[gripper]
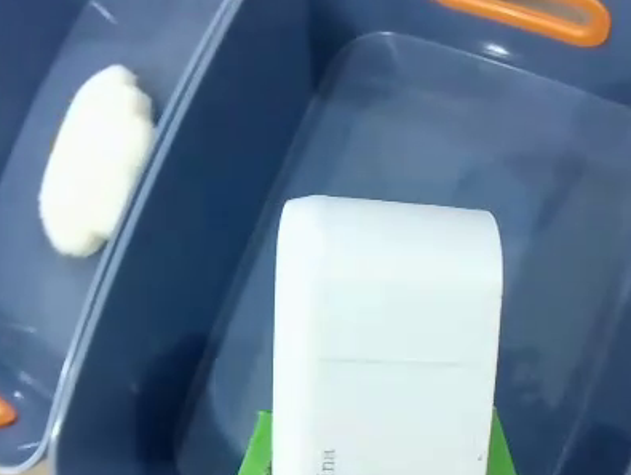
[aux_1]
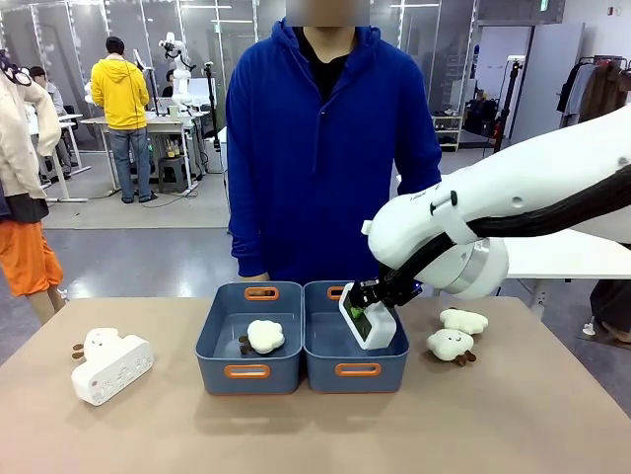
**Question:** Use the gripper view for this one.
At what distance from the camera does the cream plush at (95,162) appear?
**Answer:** 11 inches

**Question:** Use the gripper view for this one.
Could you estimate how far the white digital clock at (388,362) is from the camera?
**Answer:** 4 inches

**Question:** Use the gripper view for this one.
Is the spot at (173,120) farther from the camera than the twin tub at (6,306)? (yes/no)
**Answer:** No

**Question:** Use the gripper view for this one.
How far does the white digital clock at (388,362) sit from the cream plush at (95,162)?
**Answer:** 9 inches

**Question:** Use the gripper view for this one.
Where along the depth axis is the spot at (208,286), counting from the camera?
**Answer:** 11 inches

